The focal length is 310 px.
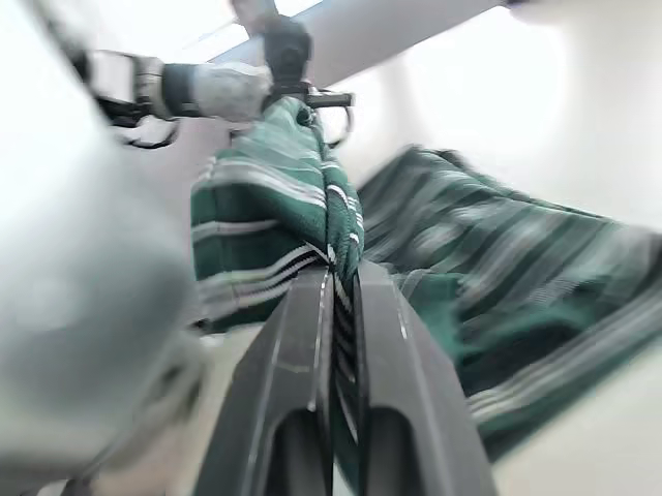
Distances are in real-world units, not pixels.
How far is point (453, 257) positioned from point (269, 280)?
16.2cm

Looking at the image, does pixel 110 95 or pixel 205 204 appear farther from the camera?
pixel 110 95

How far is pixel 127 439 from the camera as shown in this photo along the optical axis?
19.0cm

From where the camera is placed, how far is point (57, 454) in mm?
155

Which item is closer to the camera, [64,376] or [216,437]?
[216,437]

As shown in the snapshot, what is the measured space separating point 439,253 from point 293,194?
160 mm

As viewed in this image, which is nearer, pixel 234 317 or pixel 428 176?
pixel 234 317

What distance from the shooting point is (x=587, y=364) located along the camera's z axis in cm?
15.5

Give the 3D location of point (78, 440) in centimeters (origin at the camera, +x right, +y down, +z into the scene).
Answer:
(-13.4, 9.4, 16.2)

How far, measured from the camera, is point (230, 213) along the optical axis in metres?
0.098

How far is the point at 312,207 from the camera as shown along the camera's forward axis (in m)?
0.098

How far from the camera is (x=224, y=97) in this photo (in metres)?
0.360

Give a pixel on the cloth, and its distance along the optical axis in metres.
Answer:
[280,218], 0.096 metres

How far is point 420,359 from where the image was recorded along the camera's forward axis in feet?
0.195

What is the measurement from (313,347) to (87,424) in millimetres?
178

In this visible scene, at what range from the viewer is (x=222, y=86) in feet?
1.174

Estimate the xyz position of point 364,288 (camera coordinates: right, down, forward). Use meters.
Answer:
(0.007, 0.007, 0.075)

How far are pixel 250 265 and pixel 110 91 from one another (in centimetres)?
37.1
